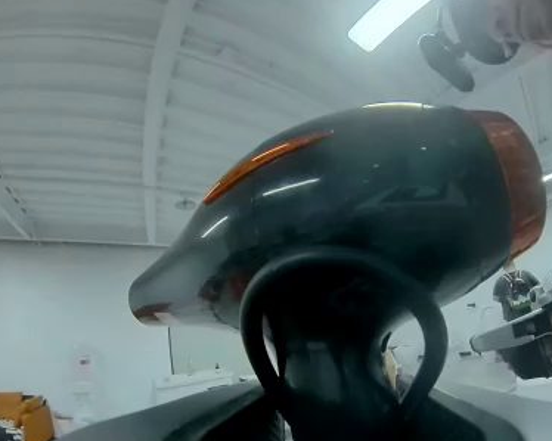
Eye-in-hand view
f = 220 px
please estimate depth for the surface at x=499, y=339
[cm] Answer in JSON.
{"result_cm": 16}
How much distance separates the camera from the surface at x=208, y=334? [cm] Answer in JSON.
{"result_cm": 315}
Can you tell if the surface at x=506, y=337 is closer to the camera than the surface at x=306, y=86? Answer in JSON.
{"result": true}
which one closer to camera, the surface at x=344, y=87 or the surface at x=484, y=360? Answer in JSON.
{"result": "surface at x=344, y=87"}
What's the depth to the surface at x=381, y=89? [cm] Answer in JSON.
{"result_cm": 153}
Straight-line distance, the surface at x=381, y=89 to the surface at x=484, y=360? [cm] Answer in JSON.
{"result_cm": 433}
